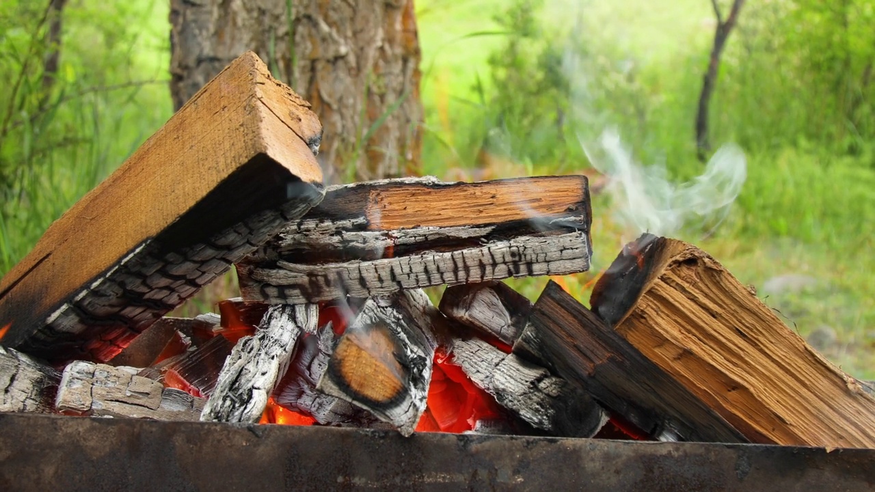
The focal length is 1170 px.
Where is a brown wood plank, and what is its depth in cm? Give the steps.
Pixel: (615, 372)
Edges: (531, 314), (744, 441)
Apparent size = sqrt((744 - 531)^2 + (441 - 314)^2) = 248 px
Actual size ≈ 19.1 cm
Depth = focal length * actual size / apparent size = 1170 * 19.1 / 248 = 90.1 cm
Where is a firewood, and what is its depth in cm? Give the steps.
Pixel: (424, 239)
Edges: (237, 265), (589, 215)
Apparent size = sqrt((589 - 237)^2 + (265 - 215)^2) = 356 px
Actual size ≈ 27.9 cm
Depth = focal length * actual size / apparent size = 1170 * 27.9 / 356 = 91.7 cm
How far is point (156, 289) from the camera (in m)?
0.92
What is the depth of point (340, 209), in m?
0.93
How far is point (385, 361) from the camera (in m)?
0.85
